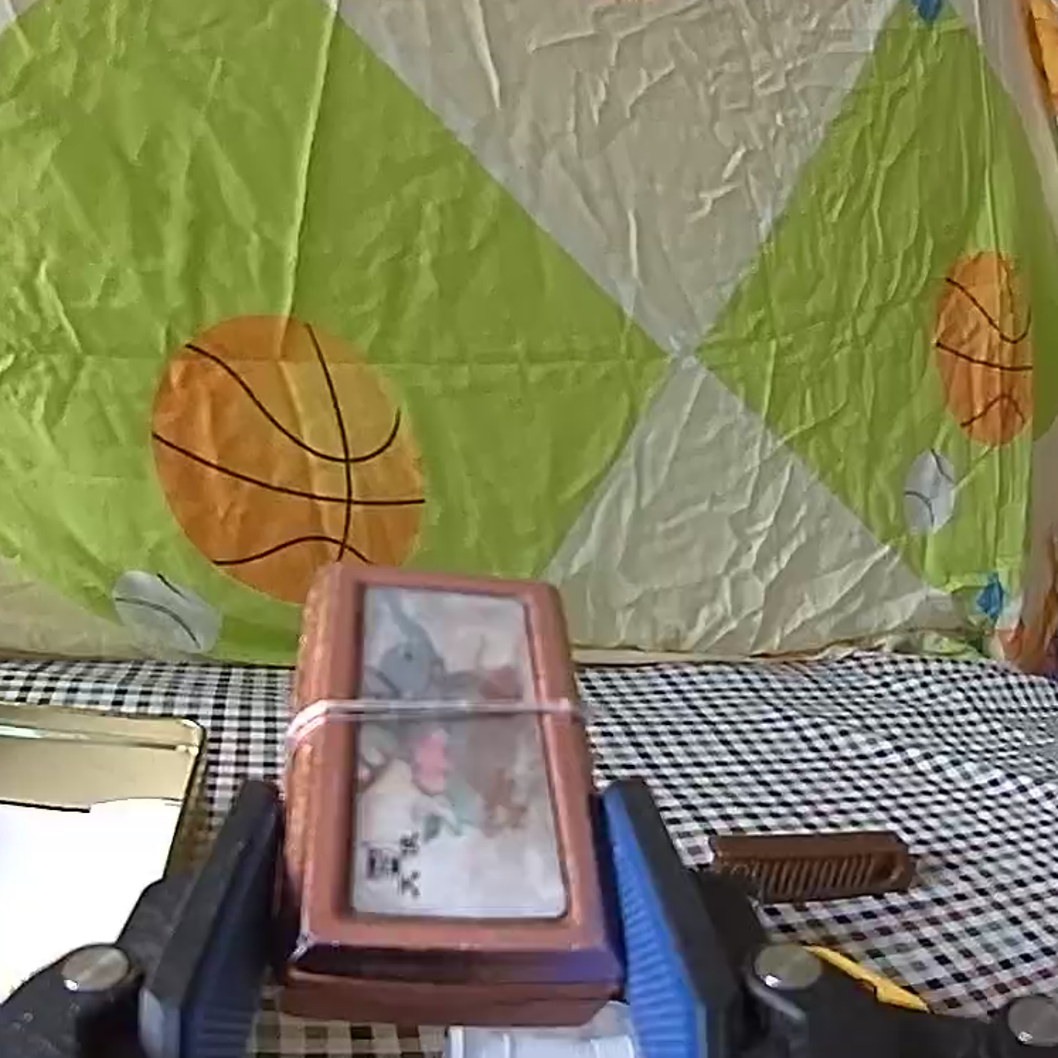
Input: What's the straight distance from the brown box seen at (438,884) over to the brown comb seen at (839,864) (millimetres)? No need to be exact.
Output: roughly 273 millimetres
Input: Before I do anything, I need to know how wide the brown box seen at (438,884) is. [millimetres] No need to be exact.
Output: roughly 40 millimetres
